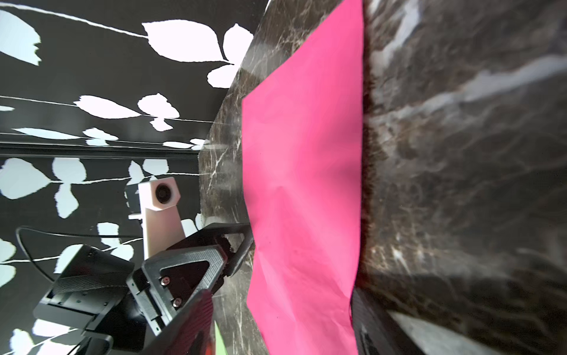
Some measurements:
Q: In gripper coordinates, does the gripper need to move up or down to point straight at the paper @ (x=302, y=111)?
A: Up.
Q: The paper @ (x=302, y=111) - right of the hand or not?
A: Yes.
